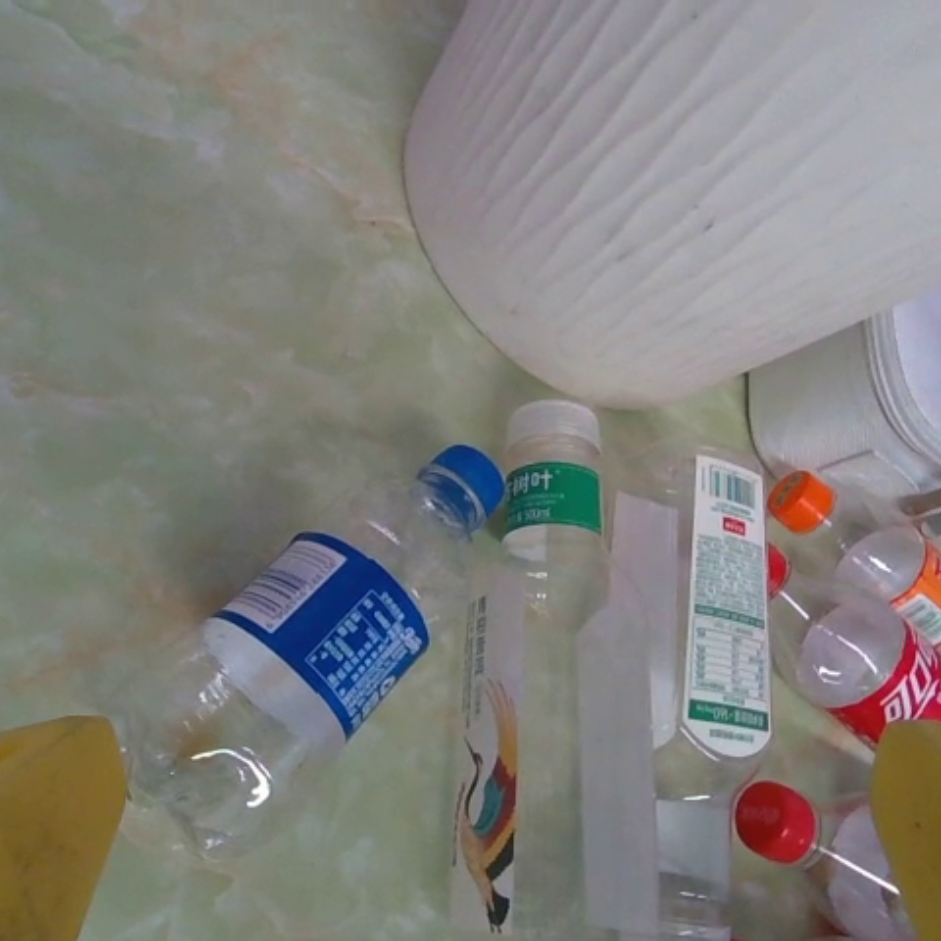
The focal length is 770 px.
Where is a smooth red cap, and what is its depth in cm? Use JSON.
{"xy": [775, 818], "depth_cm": 31.5}
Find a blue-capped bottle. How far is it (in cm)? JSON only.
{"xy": [257, 696], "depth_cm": 21.6}
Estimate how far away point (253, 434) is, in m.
0.295
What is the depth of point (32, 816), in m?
0.076
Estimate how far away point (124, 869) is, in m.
0.230
